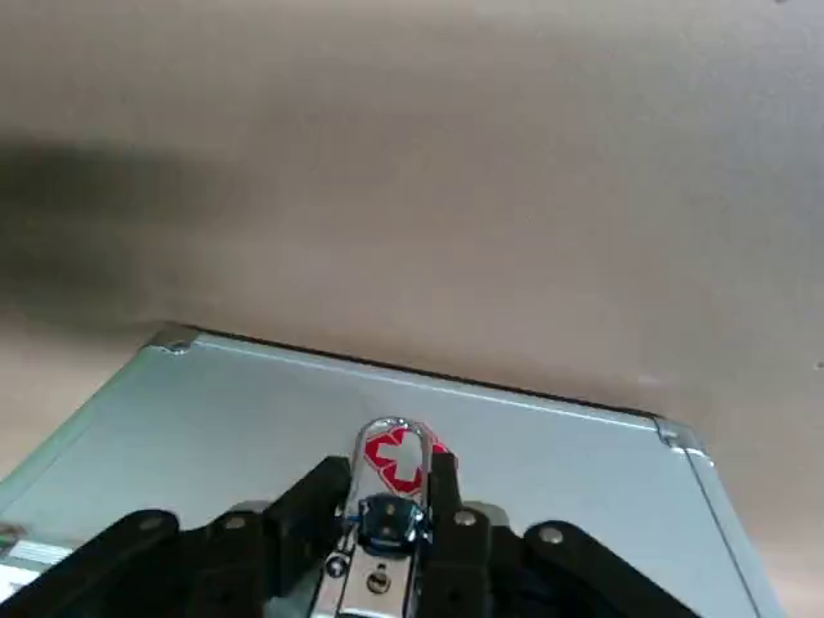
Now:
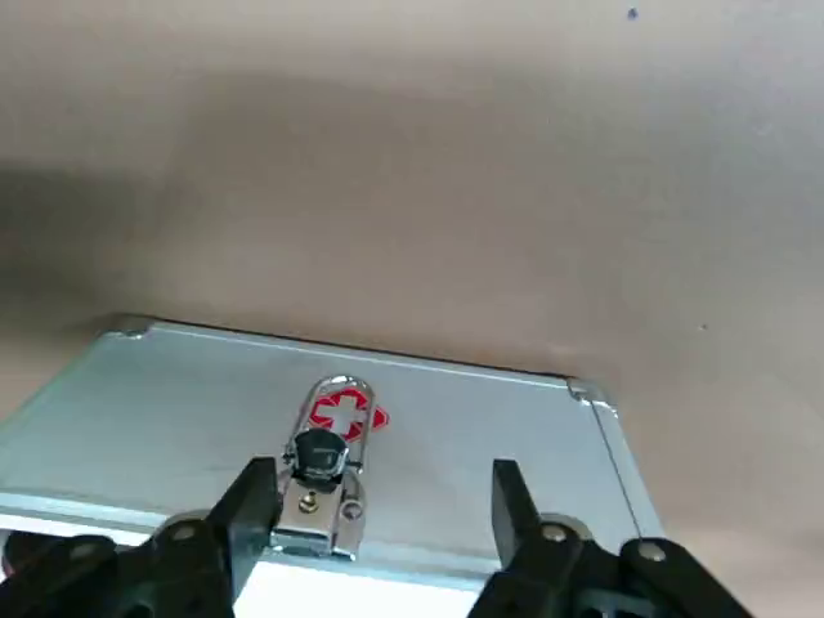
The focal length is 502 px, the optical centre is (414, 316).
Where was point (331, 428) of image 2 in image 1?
[395, 473]
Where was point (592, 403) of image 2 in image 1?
[687, 452]
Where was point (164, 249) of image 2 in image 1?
[212, 256]
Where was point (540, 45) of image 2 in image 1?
[665, 36]
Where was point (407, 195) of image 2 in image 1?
[488, 207]
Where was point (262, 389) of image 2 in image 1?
[315, 419]
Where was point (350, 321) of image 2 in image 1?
[412, 342]
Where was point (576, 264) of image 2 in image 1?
[678, 293]
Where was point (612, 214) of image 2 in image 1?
[729, 238]
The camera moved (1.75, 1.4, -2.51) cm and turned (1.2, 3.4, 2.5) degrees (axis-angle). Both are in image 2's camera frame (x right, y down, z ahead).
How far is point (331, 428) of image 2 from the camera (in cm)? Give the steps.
Same point in image 1: (395, 473)
Lens distortion: small
Without the rotation = (395, 473) rotated by (-1.2, -3.4, -2.5) degrees = (372, 487)
Shift in y = 487 - 428 = 59 px
Pixels from centre = 487 - 316 = 171 px
Depth = (focal length * move down - pixels from centre * move ahead) / shift = (502 * 1.4 - 171 * (-2.51)) / 59 = (702.8 - (-429.21)) / 59 = 1132.01 / 59 = 19.2 cm
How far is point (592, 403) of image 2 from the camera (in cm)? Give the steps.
Same point in image 1: (687, 452)
Lens distortion: small
Without the rotation = (687, 452) rotated by (-1.2, -3.4, -2.5) degrees = (657, 448)
Shift in x = 657 - 592 = 65 px
Pixels from centre = 657 - 414 = 243 px
Depth = (focal length * move right - pixels from centre * move ahead) / shift = (502 * 1.75 - 243 * (-2.51)) / 65 = (878.5 - (-609.93)) / 65 = 1488.43 / 65 = 22.9 cm
